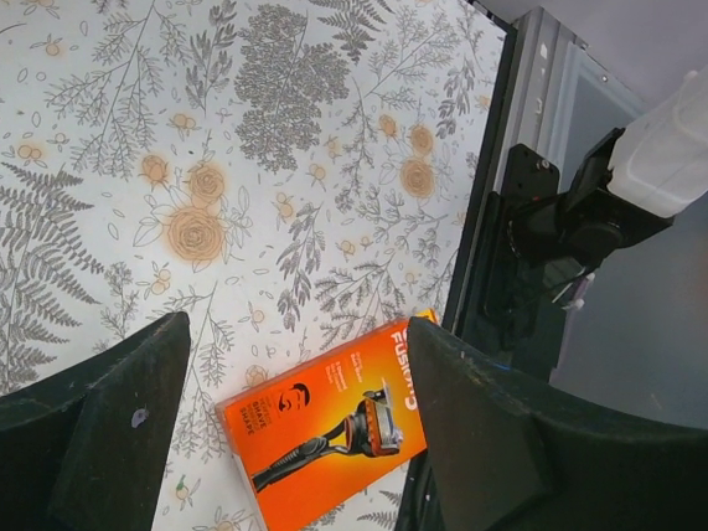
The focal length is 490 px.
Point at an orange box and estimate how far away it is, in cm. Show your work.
Position in the image: (315, 433)
Edge pixels: (305, 362), (365, 486)
Size in the image = √((365 - 305)² + (486 - 362)²) = 138 px
True size ≈ 10.3 cm
Depth = focal length × true size / size in the image = 490 × 10.3 / 138 = 36.6 cm
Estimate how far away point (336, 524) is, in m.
0.371
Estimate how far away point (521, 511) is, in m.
0.073
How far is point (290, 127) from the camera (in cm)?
41.0
